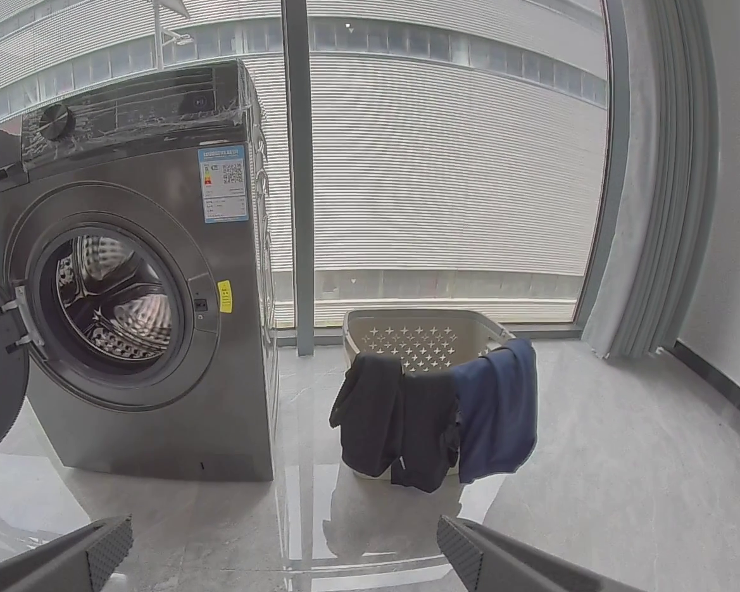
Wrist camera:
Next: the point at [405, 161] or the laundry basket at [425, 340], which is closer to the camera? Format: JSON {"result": "laundry basket at [425, 340]"}
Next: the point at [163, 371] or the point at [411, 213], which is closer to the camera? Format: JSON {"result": "point at [163, 371]"}
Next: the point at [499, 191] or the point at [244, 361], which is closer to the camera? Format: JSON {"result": "point at [244, 361]"}
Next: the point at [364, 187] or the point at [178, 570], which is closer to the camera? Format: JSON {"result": "point at [178, 570]"}
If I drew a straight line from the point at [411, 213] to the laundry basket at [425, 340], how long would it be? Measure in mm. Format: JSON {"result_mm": 658}
